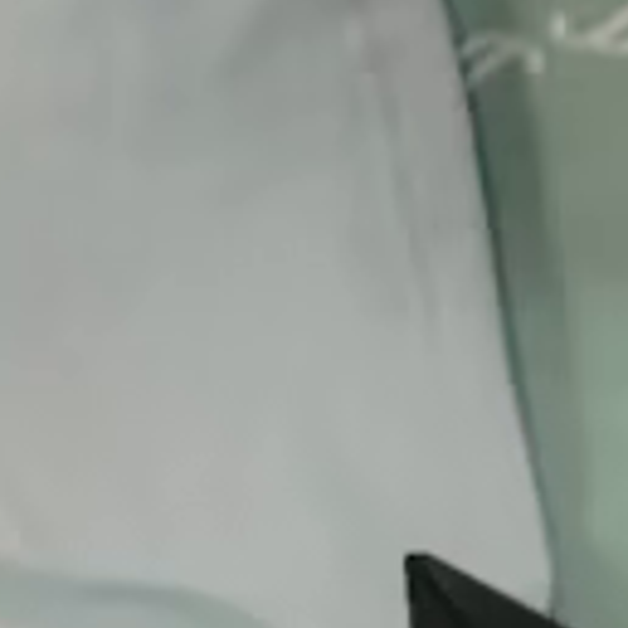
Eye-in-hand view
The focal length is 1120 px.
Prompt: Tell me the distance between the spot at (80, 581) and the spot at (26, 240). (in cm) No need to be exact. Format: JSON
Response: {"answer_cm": 11}

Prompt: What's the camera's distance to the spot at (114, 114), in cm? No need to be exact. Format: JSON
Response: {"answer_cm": 27}

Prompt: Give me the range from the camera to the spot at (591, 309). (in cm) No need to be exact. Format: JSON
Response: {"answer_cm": 22}

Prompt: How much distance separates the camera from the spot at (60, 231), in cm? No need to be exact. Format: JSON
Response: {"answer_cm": 30}

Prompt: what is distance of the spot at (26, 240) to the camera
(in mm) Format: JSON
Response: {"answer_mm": 306}

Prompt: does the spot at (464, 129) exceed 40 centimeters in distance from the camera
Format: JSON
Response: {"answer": false}

